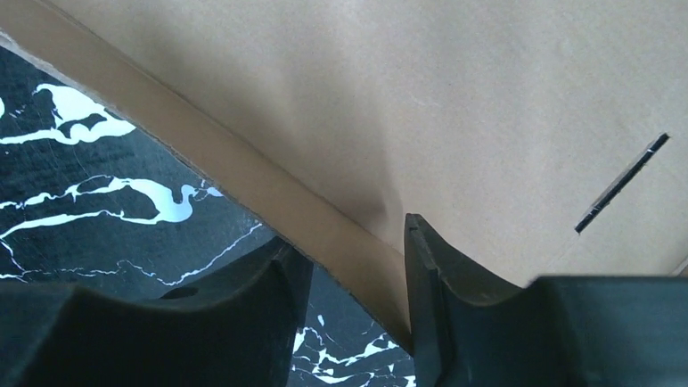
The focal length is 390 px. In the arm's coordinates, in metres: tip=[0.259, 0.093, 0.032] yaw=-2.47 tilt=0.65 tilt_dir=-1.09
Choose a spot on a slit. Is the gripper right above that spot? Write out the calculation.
Slit: pixel (631, 172)
Spot straight below the gripper: (353, 207)
Error right in the picture ≈ 0.133 m
Error up in the picture ≈ 0.009 m
Picture right, in the arm's axes = (cos(yaw), sin(yaw)) = (cos(-2.47), sin(-2.47)) = (-0.783, -0.622)
Picture up, in the arm's axes = (-sin(yaw), cos(yaw)) = (0.622, -0.783)
Move = error right * picture right + error up * picture up = 0.133 * (-0.783, -0.622) + 0.009 * (0.622, -0.783) = (-0.099, -0.090) m
New position = tip + move = (0.259, 0.093) + (-0.099, -0.090) = (0.160, 0.003) m
Length of the move = sqrt((-0.099)^2 + (-0.090)^2) = 0.134 m
Lined up (within 0.02 m)? 0.134 >= 0.02, so no
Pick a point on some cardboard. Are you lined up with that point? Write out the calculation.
Cardboard: pixel (452, 90)
Spot straight below the gripper: (353, 207)
Error right in the picture ≈ 0.041 m
Error up in the picture ≈ 0.049 m
Picture right, in the arm's axes = (cos(yaw), sin(yaw)) = (cos(-2.47), sin(-2.47)) = (-0.783, -0.622)
Picture up, in the arm's axes = (-sin(yaw), cos(yaw)) = (0.622, -0.783)
Move = error right * picture right + error up * picture up = 0.041 * (-0.783, -0.622) + 0.049 * (0.622, -0.783) = (-0.002, -0.064) m
New position = tip + move = (0.259, 0.093) + (-0.002, -0.064) = (0.257, 0.029) m
Length of the move = sqrt((-0.002)^2 + (-0.064)^2) = 0.064 m
Lined up (within 0.02 m)? 0.064 >= 0.02, so no
